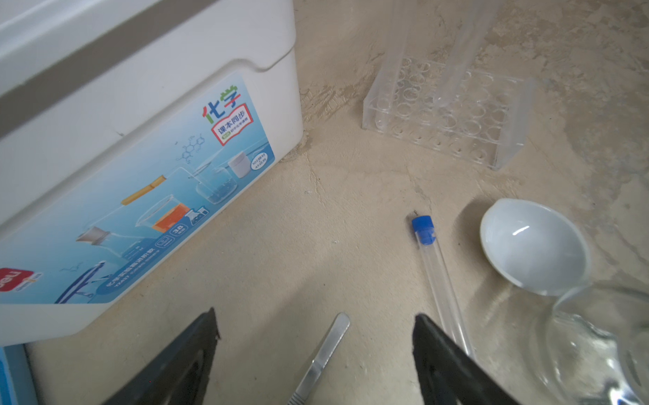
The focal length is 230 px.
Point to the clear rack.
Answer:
(445, 114)

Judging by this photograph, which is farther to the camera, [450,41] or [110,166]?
[450,41]

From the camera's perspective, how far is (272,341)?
0.604ft

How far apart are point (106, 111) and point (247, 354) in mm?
173

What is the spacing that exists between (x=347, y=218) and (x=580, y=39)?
13.18 inches

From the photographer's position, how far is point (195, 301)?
20.0cm

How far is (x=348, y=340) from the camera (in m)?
0.180

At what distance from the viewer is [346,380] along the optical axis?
0.562ft

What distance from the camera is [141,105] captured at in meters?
0.110

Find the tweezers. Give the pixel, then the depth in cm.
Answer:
(322,357), 17.7 cm

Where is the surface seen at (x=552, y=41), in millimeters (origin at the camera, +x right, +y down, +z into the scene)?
(264, -175, 278)

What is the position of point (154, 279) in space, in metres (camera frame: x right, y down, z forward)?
(-0.157, 0.066, 0.211)

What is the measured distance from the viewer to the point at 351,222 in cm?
21.6

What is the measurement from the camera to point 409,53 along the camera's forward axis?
0.293 meters

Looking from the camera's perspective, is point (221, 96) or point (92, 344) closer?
point (221, 96)

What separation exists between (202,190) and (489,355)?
0.772 ft

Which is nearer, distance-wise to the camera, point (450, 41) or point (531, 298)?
point (531, 298)

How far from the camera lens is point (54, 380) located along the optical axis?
185 mm

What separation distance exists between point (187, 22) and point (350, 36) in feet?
0.905
